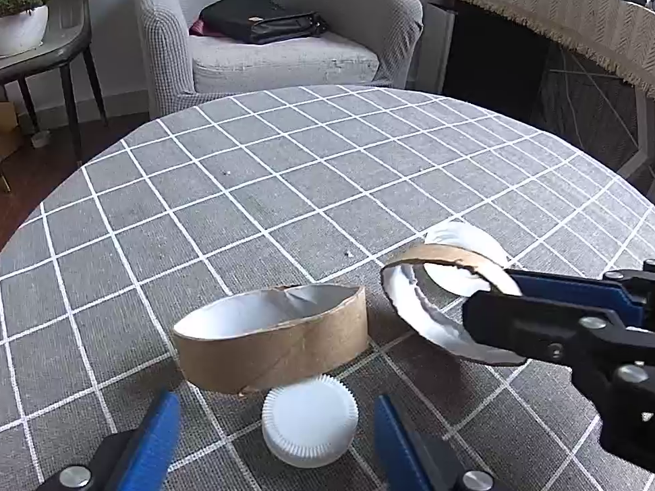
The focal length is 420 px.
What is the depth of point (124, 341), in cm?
15.4
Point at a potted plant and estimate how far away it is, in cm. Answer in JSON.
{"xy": [21, 14], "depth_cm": 84.7}
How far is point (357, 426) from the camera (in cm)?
13.1
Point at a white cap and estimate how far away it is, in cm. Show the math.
Pixel: (309, 429)
Opposite edges: (263, 437), (358, 411)
Apparent span = sqrt((358 - 263)**2 + (437 - 411)**2) = 98 px
Real span ~ 3.1 cm
Distance from the camera = focal length * real span / apparent span = 420 * 3.1 / 98 = 13.3 cm
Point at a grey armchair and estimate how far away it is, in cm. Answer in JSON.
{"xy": [288, 64], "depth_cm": 88.3}
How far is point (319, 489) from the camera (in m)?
0.117
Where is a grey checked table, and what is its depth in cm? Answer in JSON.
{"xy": [318, 162], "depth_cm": 24.0}
